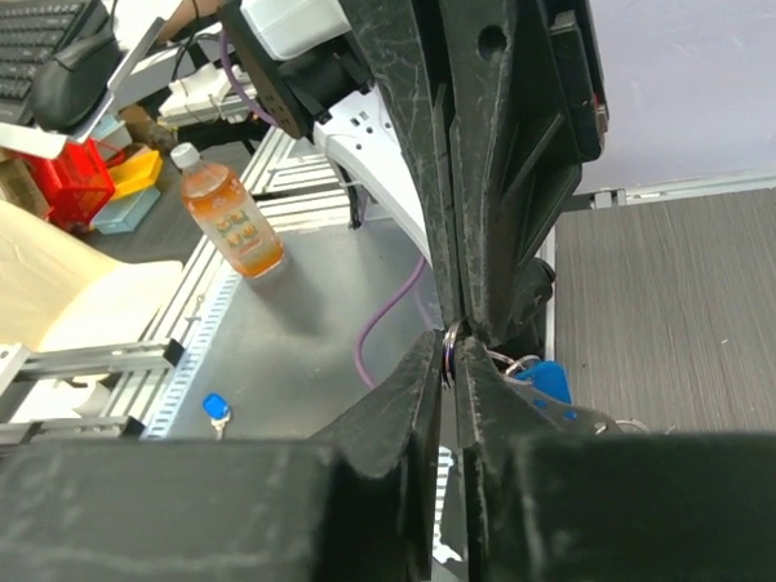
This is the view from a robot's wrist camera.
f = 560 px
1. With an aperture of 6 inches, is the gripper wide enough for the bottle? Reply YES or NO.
YES.
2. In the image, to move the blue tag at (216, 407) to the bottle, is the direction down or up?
Up.
